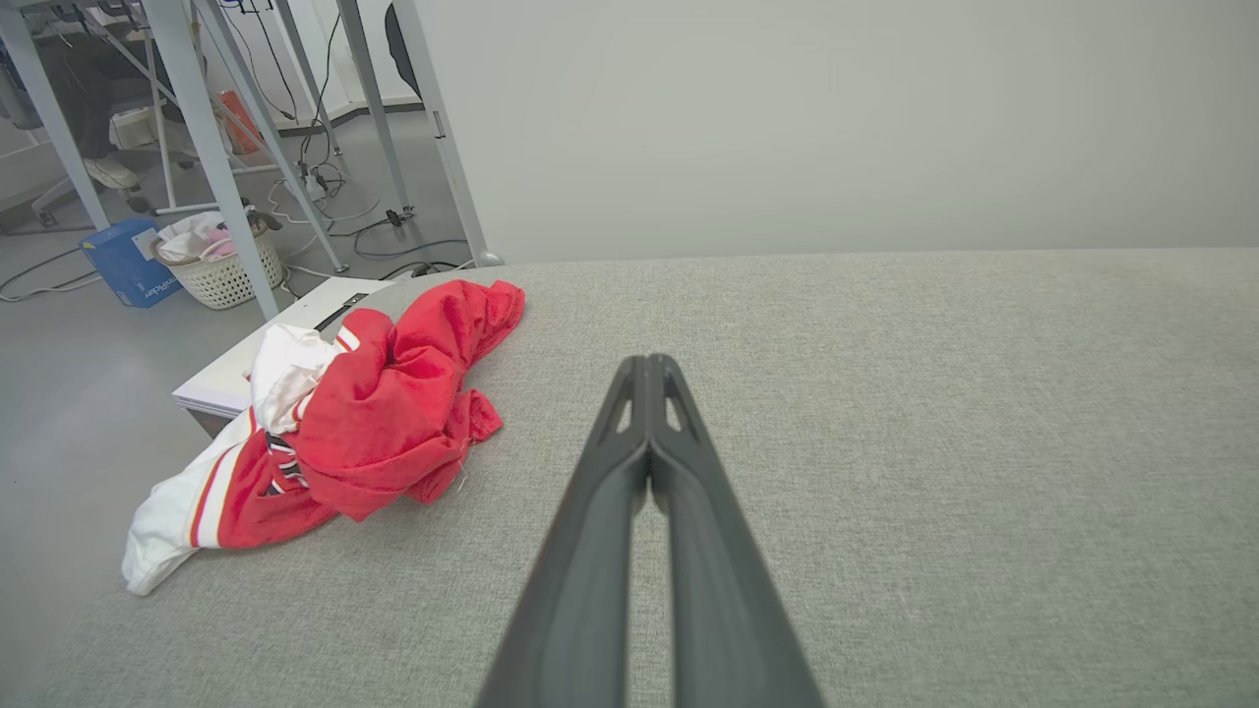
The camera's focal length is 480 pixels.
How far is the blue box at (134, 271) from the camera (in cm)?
119.2
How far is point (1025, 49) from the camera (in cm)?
48.3
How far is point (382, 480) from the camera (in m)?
0.208
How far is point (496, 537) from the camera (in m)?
0.242
